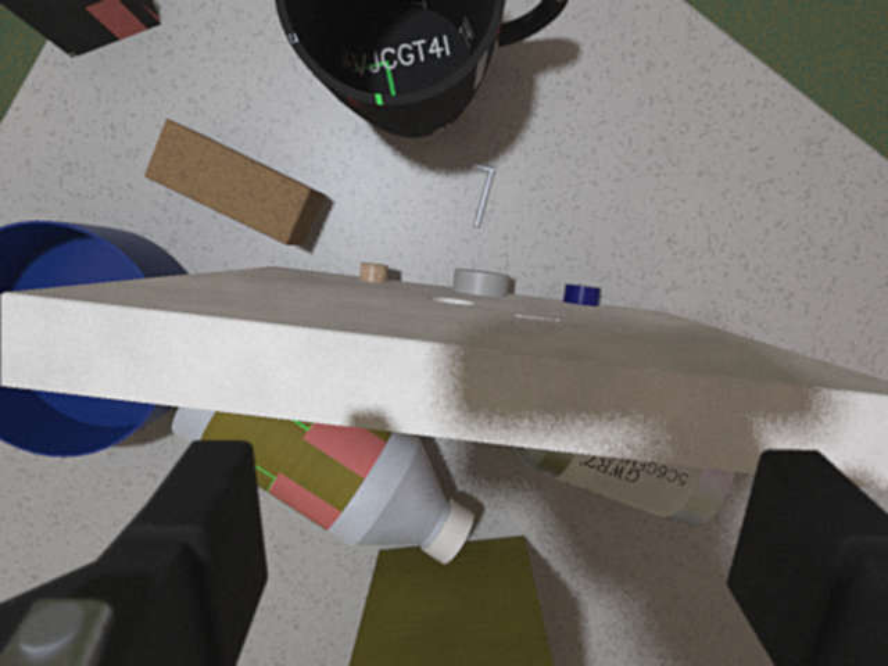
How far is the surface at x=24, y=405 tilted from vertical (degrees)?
2

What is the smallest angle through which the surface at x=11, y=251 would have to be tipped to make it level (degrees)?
88

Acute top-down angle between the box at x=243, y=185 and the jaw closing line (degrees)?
25

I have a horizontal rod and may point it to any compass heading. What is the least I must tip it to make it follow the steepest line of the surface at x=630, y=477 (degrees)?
18

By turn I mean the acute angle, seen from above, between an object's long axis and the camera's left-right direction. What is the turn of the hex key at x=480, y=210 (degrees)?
75

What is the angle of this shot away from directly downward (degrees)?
9

